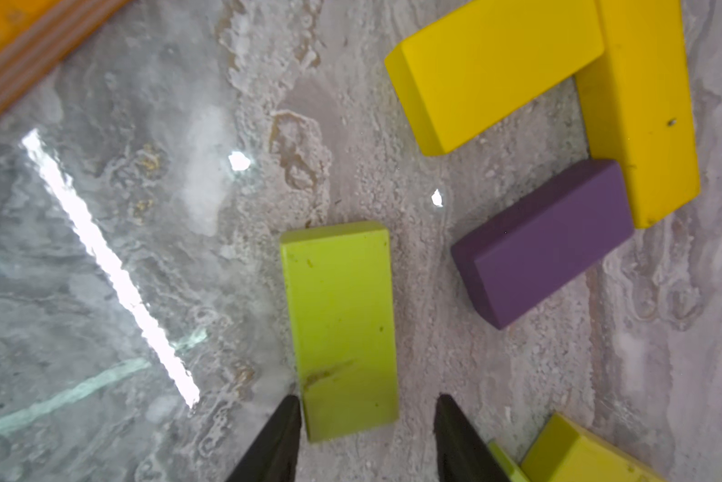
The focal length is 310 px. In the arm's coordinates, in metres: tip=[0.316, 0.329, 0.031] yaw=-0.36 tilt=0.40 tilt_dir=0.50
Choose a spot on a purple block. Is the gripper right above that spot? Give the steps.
Purple block: at (542, 241)
Spot straight below the gripper: (365, 413)
Gap right in the image ≈ 0.059 m
Gap up in the image ≈ 0.049 m
Image right, in the arm's axes = (cos(yaw), sin(yaw)) = (cos(-0.36), sin(-0.36)) = (0.936, -0.352)
Image up, in the arm's axes = (-sin(yaw), cos(yaw)) = (0.352, 0.936)
Move = gap right · image right + gap up · image up = 0.059 · (0.936, -0.352) + 0.049 · (0.352, 0.936) = (0.072, 0.025) m
Goal = tip + move = (0.316, 0.329) + (0.072, 0.025) = (0.388, 0.354) m
Length of the move = √(0.072² + 0.025²) = 0.076 m
Lined up (within 0.02 m)? 0.076 ≥ 0.02, so no
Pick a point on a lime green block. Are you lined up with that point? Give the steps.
Lime green block: at (340, 331)
Spot straight below the gripper: (365, 413)
Gap right in the image ≈ -0.008 m
Gap up in the image ≈ 0.027 m
Image right, in the arm's axes = (cos(yaw), sin(yaw)) = (cos(-0.36), sin(-0.36)) = (0.936, -0.352)
Image up, in the arm's axes = (-sin(yaw), cos(yaw)) = (0.352, 0.936)
Move = gap right · image right + gap up · image up = -0.008 · (0.936, -0.352) + 0.027 · (0.352, 0.936) = (0.002, 0.028) m
Goal = tip + move = (0.316, 0.329) + (0.002, 0.028) = (0.318, 0.357) m
Length of the move = √(0.002² + 0.028²) = 0.028 m
Lined up (within 0.02 m)? 0.028 ≥ 0.02, so no
